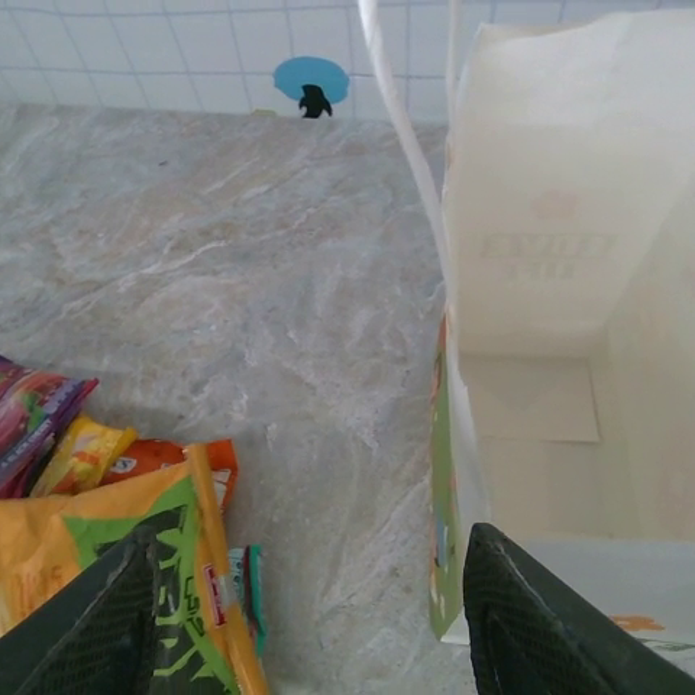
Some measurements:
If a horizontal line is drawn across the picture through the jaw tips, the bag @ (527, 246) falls above it.
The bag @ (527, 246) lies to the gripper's right.
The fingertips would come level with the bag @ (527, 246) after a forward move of 0.268 m.
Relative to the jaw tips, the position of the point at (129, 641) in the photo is lower.
